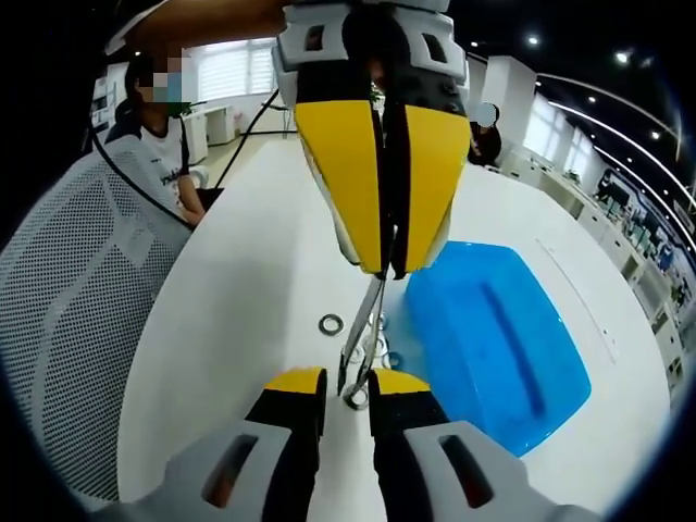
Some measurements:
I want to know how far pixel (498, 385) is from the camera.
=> ~137 millimeters.
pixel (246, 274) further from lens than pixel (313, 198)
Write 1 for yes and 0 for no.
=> 0
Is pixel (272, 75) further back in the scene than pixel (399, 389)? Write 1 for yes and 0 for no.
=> 1
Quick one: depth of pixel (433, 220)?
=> ~54 millimeters.
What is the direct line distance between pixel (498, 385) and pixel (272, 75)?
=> ~4683 millimeters.
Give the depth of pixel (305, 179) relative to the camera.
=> ~366 millimeters.
